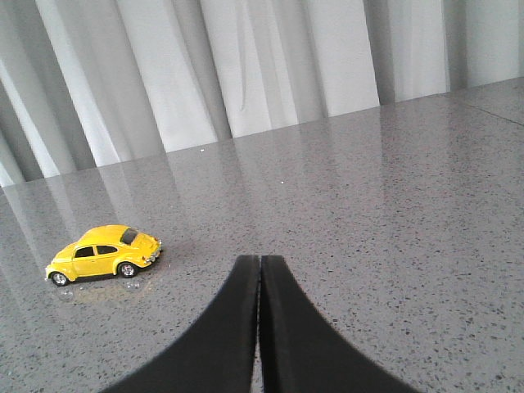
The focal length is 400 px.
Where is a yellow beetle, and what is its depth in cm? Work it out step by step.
Position in the image: (110, 249)
Edges: (52, 259), (161, 245)
Apparent size = √((161 - 52)² + (259 - 245)²) = 110 px
Actual size ≈ 10.2 cm
Distance from the camera = focal length · actual size / apparent size = 400 · 10.2 / 110 = 37.1 cm
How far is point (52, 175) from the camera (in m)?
0.78
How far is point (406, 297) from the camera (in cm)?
26.9
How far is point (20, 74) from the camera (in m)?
0.70
